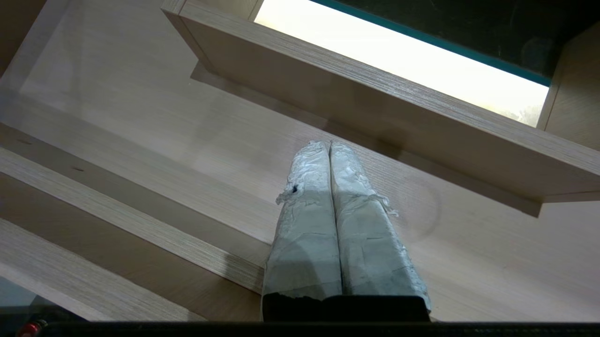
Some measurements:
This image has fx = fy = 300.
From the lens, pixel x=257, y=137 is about 330mm away.
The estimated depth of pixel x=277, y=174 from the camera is 323mm.
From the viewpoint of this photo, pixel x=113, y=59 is 346mm away.
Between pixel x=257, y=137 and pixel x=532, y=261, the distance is 308mm.
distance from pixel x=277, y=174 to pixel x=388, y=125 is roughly 123mm
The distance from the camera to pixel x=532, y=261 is 302mm.
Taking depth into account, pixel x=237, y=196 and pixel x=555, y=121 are 348mm apart.
